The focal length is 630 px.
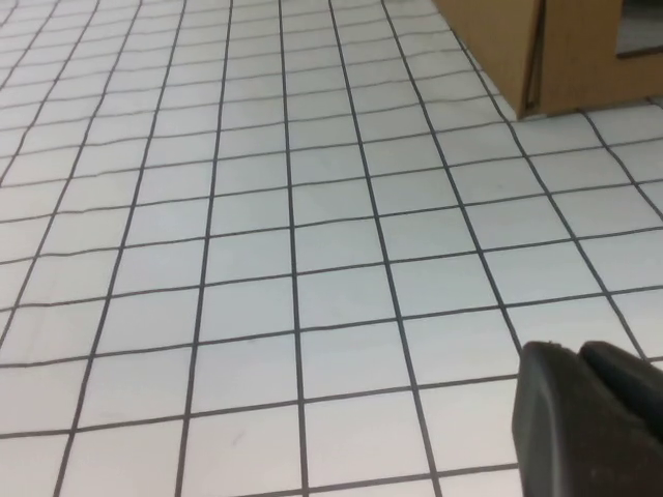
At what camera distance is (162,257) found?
14.24 inches

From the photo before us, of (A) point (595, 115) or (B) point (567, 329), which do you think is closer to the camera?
(B) point (567, 329)

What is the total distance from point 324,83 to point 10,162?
244 mm

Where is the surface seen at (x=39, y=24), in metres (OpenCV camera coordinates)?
(-0.322, -0.253, 0.696)

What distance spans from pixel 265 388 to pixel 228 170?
189 millimetres

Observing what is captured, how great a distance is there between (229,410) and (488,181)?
20.8cm

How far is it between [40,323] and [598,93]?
365mm

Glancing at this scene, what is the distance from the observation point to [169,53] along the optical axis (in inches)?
23.33

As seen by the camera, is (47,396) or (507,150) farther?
(507,150)

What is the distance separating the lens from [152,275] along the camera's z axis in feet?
1.15

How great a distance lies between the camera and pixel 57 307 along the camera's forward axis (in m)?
0.34

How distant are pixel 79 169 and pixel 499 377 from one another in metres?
0.33

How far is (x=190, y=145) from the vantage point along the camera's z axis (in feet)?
1.50

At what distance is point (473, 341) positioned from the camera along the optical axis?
28.9 centimetres

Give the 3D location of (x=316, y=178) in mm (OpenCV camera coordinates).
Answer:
(-11, -49, 406)

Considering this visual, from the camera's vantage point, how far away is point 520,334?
289 mm

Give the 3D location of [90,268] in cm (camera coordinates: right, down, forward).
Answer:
(-13.8, 0.8, 36.1)

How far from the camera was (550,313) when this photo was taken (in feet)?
0.97

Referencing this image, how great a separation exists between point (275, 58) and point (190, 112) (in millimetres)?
105

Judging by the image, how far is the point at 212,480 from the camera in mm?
251
